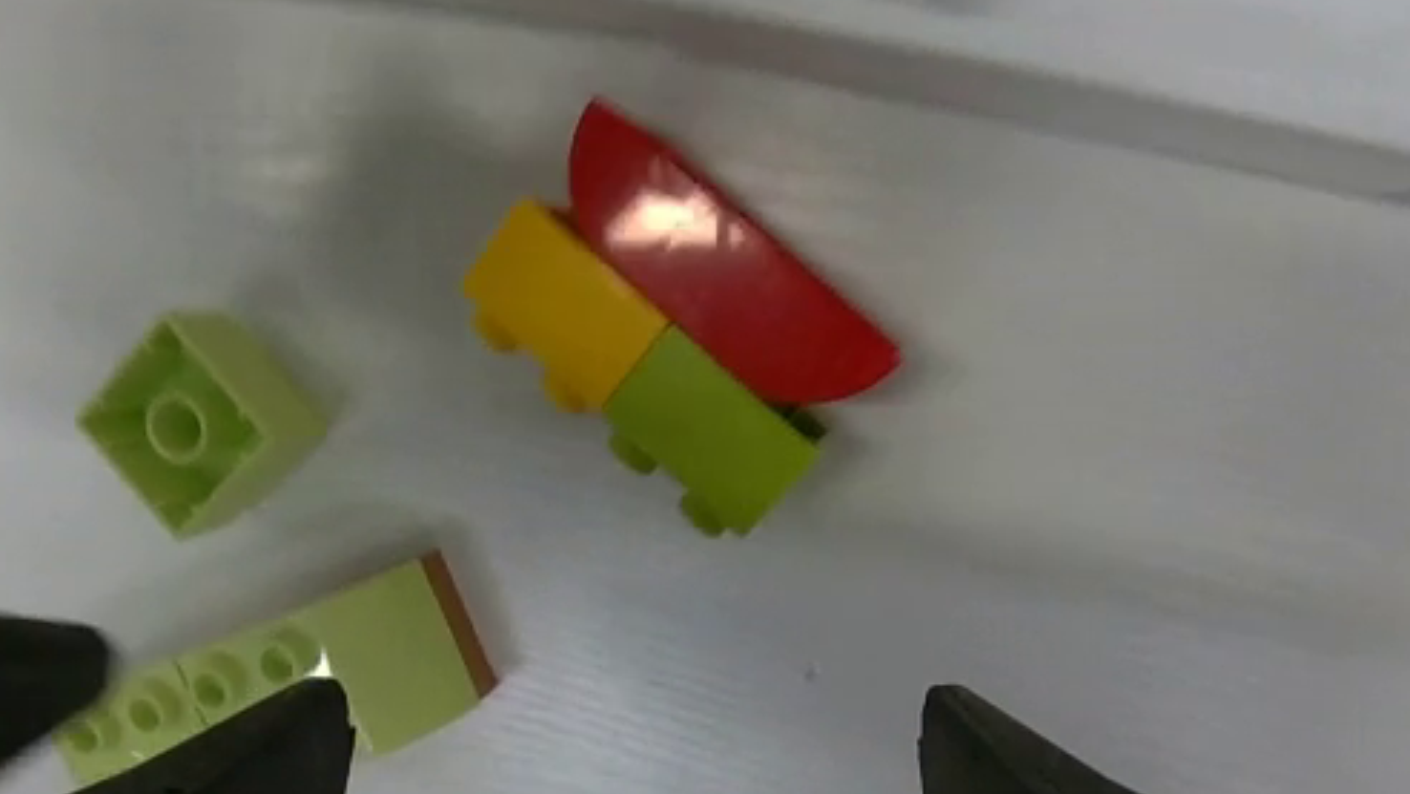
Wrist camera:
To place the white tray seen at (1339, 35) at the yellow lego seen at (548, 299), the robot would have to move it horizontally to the left in the image.
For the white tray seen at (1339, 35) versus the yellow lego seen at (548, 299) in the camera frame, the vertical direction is up.
